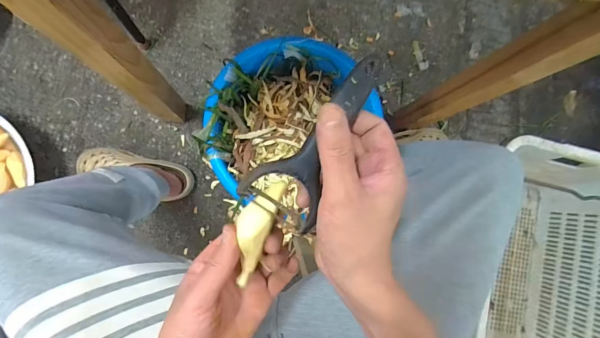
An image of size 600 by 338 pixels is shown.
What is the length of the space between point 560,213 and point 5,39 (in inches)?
63.71

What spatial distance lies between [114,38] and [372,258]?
49.5cm

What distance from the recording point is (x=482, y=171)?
1.446ft

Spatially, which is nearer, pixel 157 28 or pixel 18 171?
pixel 18 171

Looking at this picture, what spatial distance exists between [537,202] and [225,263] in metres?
1.09

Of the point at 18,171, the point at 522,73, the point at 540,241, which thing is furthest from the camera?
the point at 540,241

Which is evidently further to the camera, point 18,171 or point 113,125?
point 113,125

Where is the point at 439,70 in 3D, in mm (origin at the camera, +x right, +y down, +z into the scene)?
(424, -301, 1002)

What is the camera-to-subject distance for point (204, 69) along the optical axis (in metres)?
0.94

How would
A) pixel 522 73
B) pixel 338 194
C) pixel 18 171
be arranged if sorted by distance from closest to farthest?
pixel 338 194, pixel 522 73, pixel 18 171

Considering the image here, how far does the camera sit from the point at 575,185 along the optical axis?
2.937ft

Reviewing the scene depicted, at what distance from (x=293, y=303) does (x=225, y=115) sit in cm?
37.9

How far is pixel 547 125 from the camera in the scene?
1067mm

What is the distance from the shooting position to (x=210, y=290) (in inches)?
9.86

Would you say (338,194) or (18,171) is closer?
(338,194)

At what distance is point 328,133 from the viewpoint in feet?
0.74

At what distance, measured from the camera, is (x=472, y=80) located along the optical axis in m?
0.61

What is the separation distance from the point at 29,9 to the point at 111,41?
0.417 feet

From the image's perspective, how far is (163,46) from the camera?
92.8cm

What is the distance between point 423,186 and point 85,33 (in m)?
0.49

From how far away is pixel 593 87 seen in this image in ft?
3.46

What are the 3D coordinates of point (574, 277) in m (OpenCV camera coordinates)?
(0.744, 0.294, 0.888)

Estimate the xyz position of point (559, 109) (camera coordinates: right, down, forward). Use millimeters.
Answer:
(838, -191, 1059)
